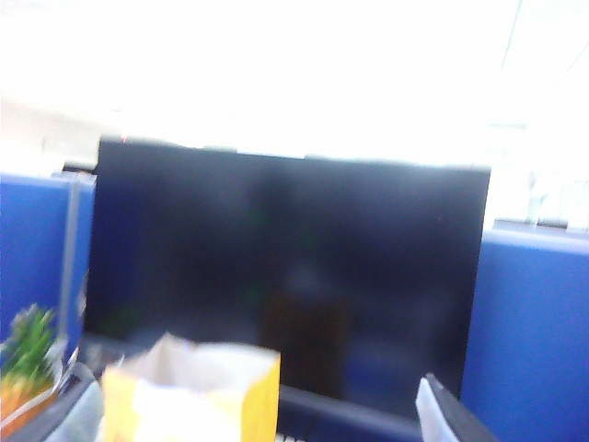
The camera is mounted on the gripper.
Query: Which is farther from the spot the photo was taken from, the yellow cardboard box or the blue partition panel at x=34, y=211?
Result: The blue partition panel
